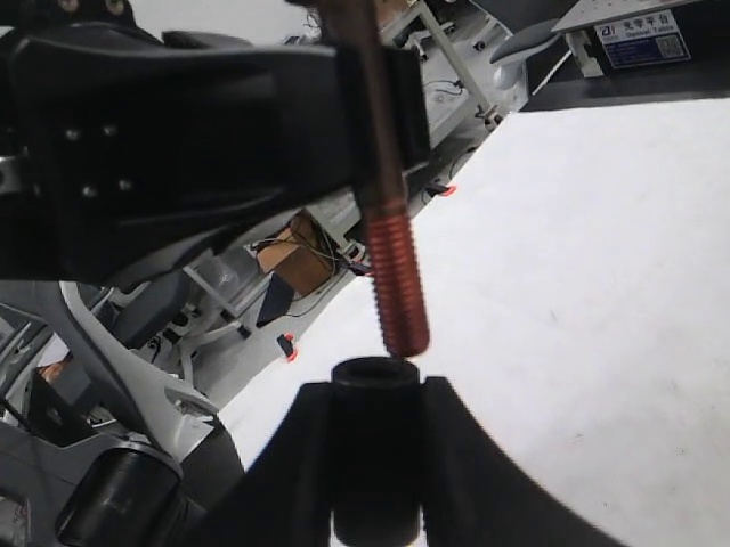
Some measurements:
The spot at (326,229) sits 2556 millimeters from the camera.
The scene depth at the black sleeve at (375,457) is 103 millimeters.
The camera is separated from the spot at (171,423) by 1069 millimeters.
The estimated depth of the spot at (484,137) from the camera is 2522 millimeters.
